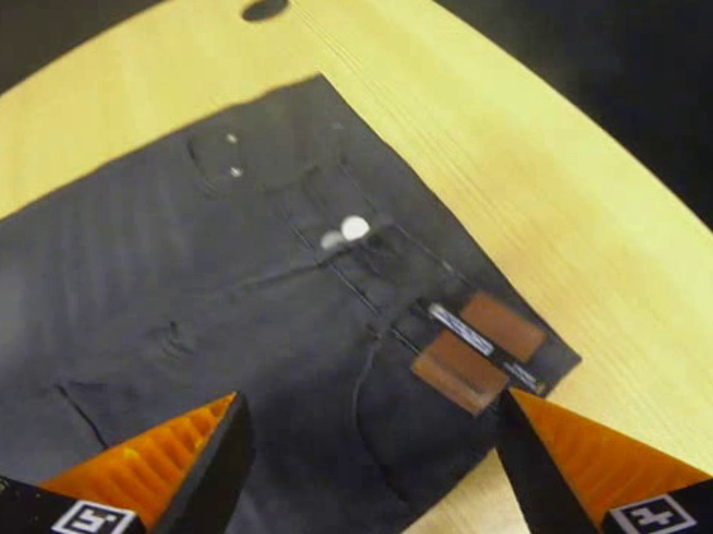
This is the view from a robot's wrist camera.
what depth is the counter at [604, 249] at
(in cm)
25.6 cm
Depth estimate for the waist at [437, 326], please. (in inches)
9.7 in
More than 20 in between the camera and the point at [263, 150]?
no
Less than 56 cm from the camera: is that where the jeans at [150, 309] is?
yes
